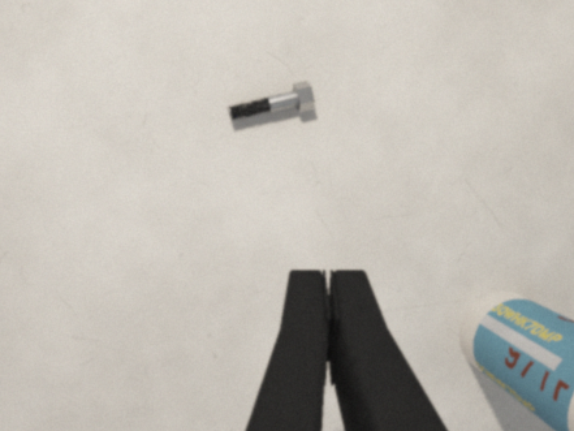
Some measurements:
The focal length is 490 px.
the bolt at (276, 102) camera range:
0.241 metres
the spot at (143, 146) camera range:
0.242 metres
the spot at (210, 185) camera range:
0.251 metres
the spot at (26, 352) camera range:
0.246 metres
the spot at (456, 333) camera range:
0.291 metres
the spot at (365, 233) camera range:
0.271 metres
